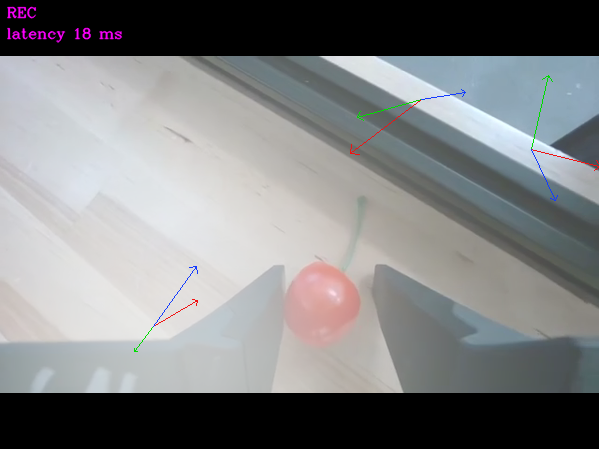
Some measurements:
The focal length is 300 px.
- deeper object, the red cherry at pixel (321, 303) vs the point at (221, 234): point at (221, 234)
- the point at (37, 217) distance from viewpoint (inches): 5.2
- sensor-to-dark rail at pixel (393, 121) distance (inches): 4.3
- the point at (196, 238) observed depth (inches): 4.8
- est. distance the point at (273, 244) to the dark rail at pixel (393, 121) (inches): 2.5
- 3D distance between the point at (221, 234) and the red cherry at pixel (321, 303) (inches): 2.1
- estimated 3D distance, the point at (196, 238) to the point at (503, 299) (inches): 4.6
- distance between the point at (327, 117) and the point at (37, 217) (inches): 5.3
